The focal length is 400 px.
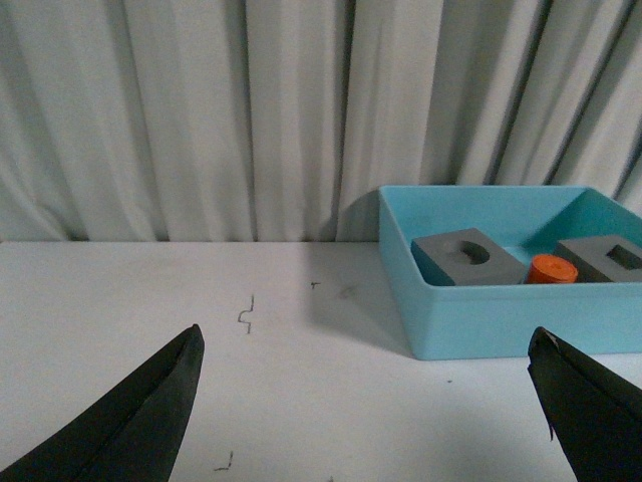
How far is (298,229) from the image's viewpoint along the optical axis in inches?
24.05

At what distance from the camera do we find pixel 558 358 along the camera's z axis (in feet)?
0.29

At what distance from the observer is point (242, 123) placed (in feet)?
1.68

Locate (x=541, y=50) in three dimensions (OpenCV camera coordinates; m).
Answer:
(0.267, -0.238, 0.481)

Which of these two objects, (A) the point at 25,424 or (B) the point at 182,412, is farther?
(A) the point at 25,424

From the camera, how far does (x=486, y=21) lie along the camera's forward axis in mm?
466

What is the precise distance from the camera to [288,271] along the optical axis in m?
0.56

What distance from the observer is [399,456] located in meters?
0.33

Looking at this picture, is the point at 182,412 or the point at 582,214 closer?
the point at 182,412

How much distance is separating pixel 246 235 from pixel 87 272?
223 millimetres

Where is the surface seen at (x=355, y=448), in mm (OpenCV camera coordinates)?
(30, 170, 337)

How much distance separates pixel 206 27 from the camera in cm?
44.3

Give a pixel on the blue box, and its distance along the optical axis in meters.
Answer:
(502, 311), 0.379 meters

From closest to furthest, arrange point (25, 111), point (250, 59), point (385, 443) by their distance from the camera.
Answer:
point (385, 443)
point (250, 59)
point (25, 111)

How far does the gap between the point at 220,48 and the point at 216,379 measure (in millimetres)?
365

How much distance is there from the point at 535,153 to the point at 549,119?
0.05 meters

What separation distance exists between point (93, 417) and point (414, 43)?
1.610 ft

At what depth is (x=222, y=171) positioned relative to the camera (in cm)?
54.4
